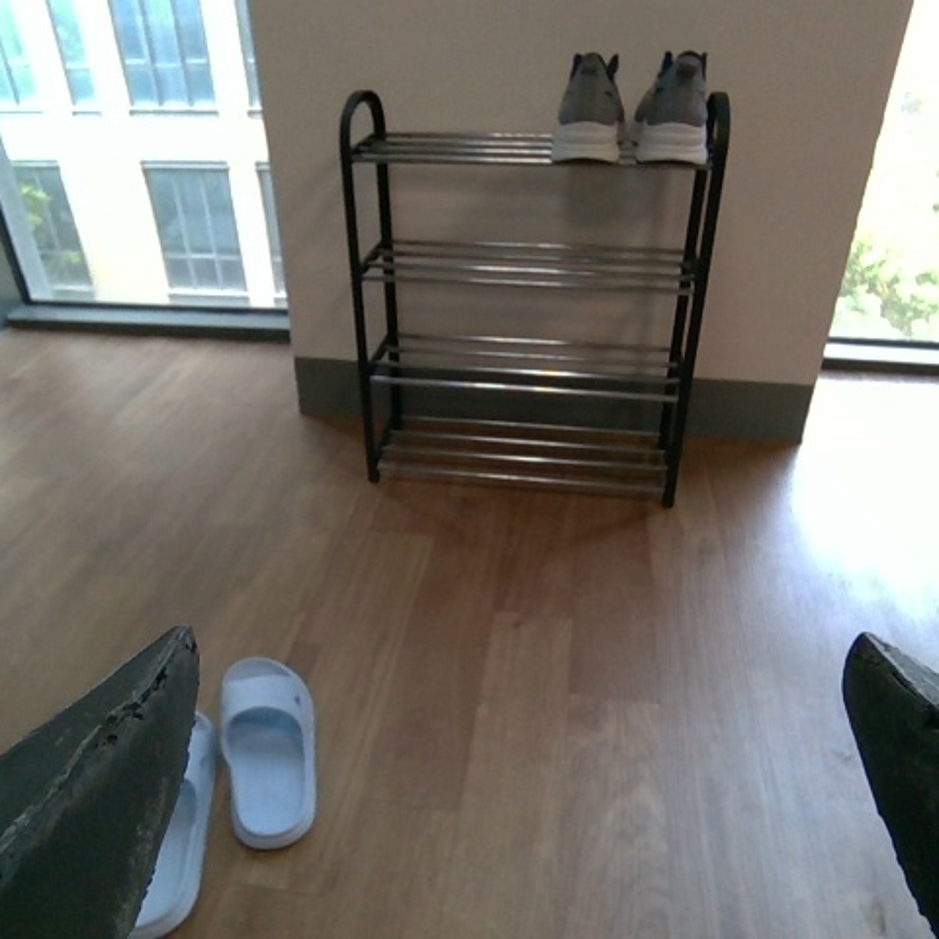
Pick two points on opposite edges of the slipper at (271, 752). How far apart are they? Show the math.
Real span ≈ 8.3 cm
Opposite edges: (224, 754), (314, 751)
Span in pixels = √((314 - 224)² + (754 - 751)²) = 90 px
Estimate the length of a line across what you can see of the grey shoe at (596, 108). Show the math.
Real span ≈ 7.3 cm
Opposite edges: (562, 105), (622, 111)
Span in pixels = √((622 - 562)² + (111 - 105)²) = 60 px
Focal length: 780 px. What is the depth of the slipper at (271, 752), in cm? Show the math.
Distance = focal length · real span / span in pixels = 780 · 8.3 / 90 = 71.9 cm
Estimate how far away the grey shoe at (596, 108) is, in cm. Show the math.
Distance = focal length · real span / span in pixels = 780 · 7.3 / 60 = 94.9 cm
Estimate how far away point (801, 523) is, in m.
1.065
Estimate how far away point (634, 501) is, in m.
1.101
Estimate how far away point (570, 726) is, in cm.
77.0
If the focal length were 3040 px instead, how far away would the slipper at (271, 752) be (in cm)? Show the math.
Distance = focal length · real span / span in pixels = 3040 · 8.3 / 90 = 280.4 cm
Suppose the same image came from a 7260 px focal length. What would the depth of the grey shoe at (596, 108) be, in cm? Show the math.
Distance = focal length · real span / span in pixels = 7260 · 7.3 / 60 = 883.3 cm
